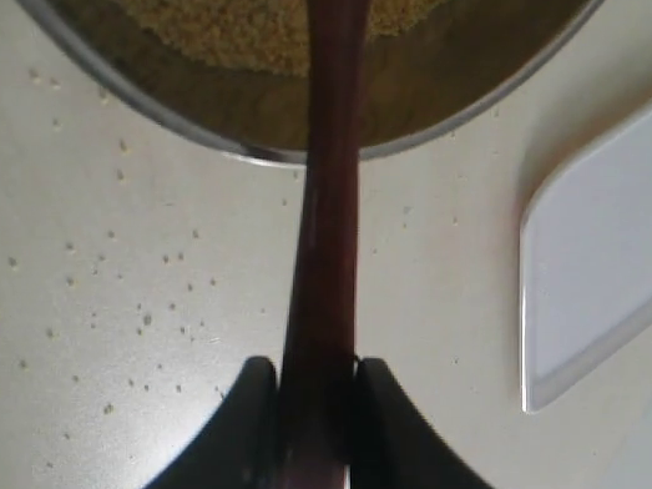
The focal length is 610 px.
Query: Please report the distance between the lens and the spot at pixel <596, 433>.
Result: Somewhere near 26.0 inches.
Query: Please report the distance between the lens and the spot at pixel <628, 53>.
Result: Somewhere near 10.7 inches.
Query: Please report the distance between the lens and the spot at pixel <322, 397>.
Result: Somewhere near 4.2 inches.
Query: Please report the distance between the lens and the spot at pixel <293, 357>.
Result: Somewhere near 4.2 inches.
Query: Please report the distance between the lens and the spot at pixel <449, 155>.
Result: Somewhere near 9.7 inches.
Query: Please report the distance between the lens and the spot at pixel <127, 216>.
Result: Somewhere near 7.2 inches.
